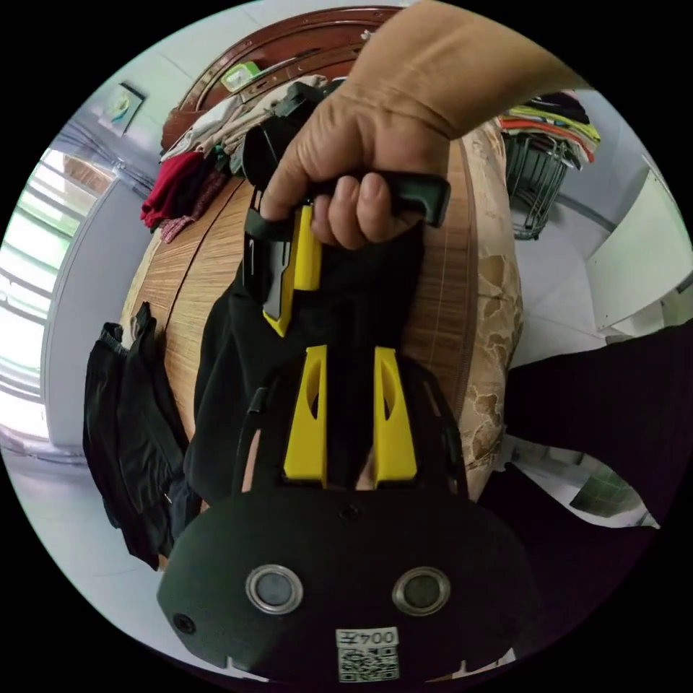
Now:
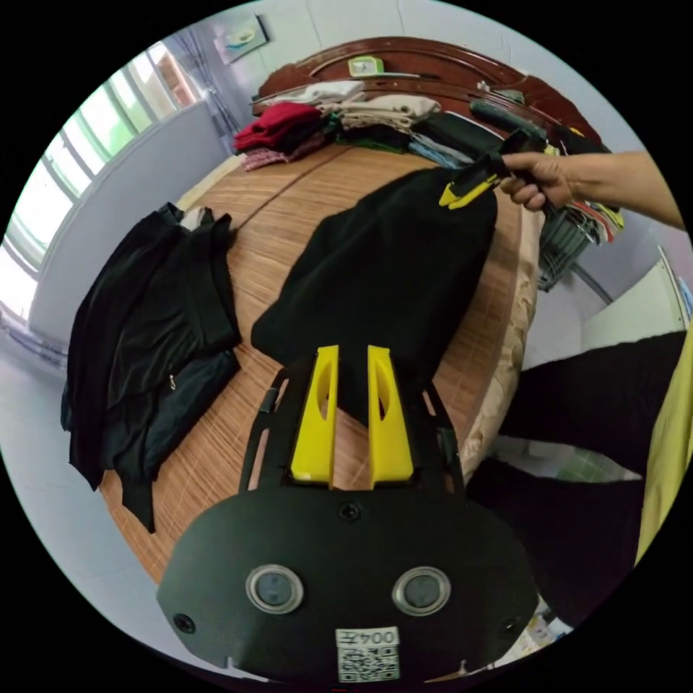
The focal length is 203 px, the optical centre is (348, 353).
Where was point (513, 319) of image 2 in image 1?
[475, 386]
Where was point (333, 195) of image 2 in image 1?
[227, 257]
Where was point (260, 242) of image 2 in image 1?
[181, 346]
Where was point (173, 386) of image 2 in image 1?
[170, 501]
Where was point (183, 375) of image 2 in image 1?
[171, 493]
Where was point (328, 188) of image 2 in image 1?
[223, 248]
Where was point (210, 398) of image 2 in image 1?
[195, 509]
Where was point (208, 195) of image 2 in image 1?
[146, 281]
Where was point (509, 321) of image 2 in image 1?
[467, 394]
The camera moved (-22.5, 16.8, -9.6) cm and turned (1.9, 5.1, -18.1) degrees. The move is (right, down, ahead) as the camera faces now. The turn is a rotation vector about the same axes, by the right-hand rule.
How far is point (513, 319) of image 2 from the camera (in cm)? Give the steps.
Same point in image 1: (475, 386)
Lens distortion: too large to triangulate
Depth ≈ 34.1 cm
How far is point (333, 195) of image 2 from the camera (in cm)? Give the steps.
Same point in image 1: (227, 257)
Lens distortion: too large to triangulate
Depth ≈ 53.7 cm
